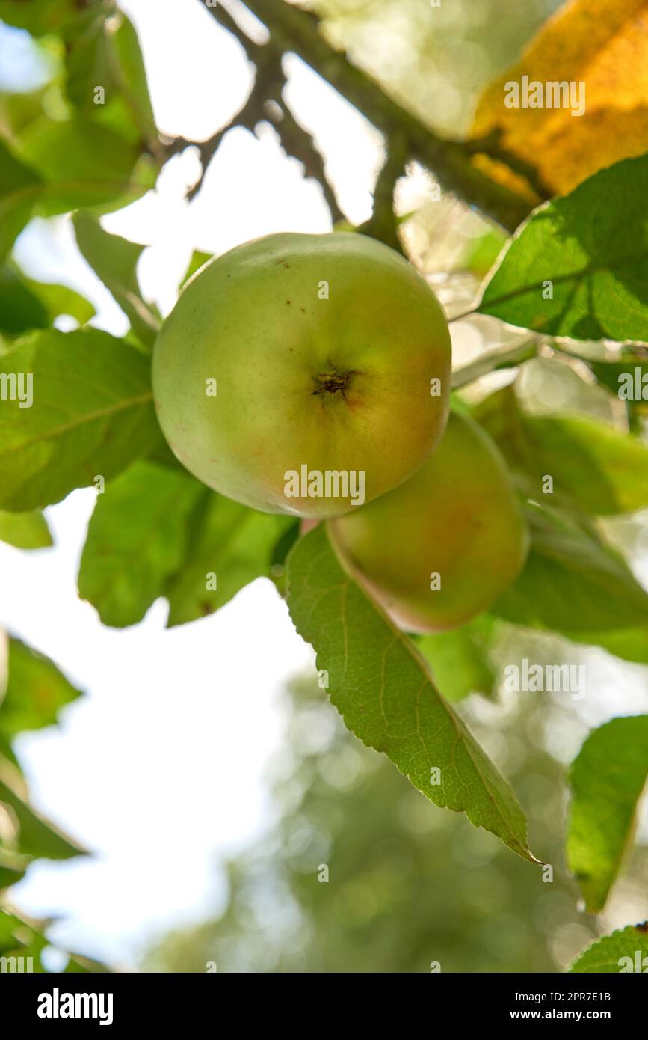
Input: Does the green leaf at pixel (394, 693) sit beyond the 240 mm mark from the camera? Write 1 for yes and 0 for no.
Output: 1
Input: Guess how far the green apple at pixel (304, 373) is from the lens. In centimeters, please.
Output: about 32.1 cm
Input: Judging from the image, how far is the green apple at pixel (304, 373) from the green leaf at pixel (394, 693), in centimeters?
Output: about 8.8 cm
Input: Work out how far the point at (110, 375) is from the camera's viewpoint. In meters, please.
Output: about 0.389 m
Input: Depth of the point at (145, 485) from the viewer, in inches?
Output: about 17.5 in
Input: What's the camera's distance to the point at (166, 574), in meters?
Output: about 0.464 m
